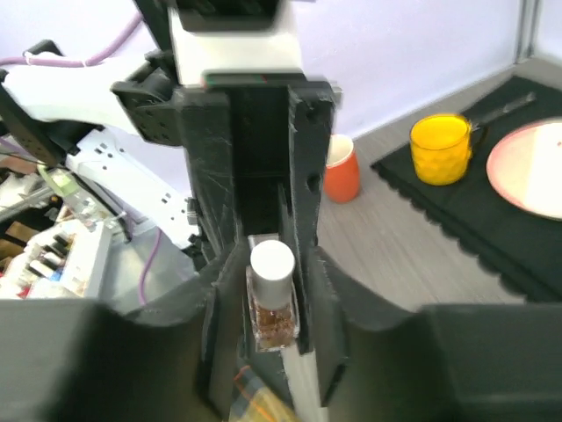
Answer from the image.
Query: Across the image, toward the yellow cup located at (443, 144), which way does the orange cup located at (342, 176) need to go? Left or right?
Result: Right
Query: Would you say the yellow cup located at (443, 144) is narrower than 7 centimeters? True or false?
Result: False
